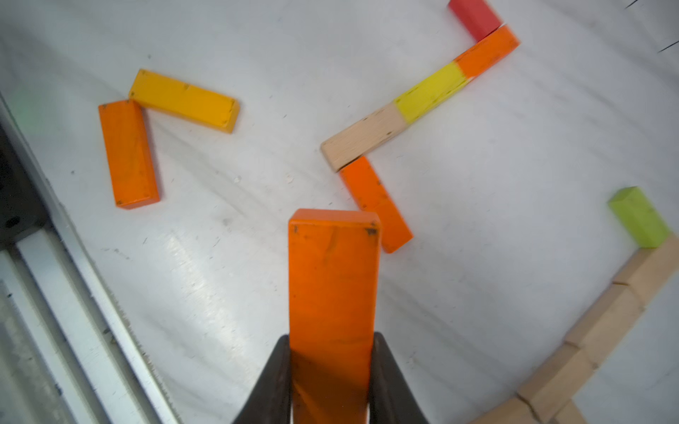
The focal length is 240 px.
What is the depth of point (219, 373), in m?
0.20
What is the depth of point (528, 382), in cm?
23.4
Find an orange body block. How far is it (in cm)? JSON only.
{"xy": [375, 204], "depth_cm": 22.9}
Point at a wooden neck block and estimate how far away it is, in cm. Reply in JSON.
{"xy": [361, 141], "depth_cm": 23.5}
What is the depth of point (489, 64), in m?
0.27
